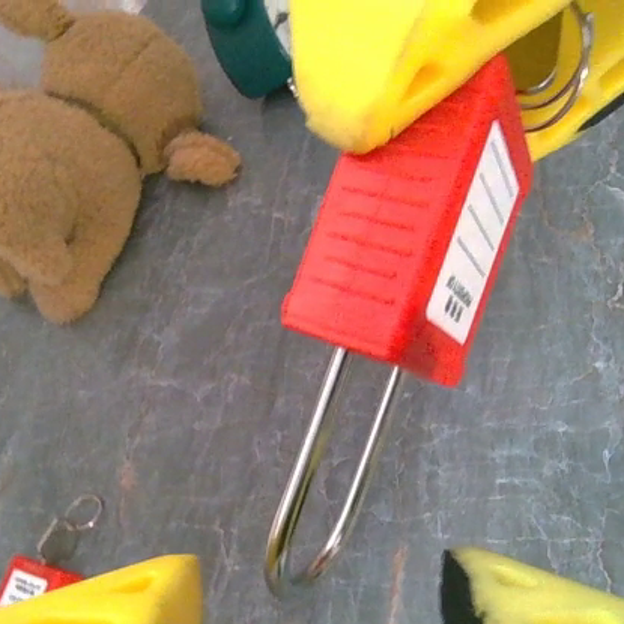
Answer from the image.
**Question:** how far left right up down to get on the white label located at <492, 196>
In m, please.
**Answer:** right by 0.027 m; up by 0.055 m

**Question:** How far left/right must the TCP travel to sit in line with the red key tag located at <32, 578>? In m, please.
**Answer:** left by 0.149 m

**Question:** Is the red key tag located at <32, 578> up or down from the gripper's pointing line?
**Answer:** down

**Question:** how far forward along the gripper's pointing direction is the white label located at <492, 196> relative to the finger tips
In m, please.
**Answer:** around 0.026 m

